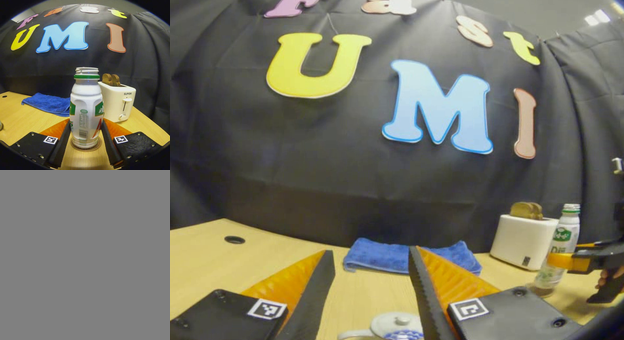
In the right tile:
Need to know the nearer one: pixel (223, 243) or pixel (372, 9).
Pixel (223, 243).
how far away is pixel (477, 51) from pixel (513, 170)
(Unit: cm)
Approximately 56.1 cm.
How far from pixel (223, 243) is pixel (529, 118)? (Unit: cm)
Approximately 114.2 cm.
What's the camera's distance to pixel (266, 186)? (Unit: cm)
Approximately 52.4 cm.
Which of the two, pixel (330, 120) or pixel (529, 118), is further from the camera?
Pixel (529, 118).
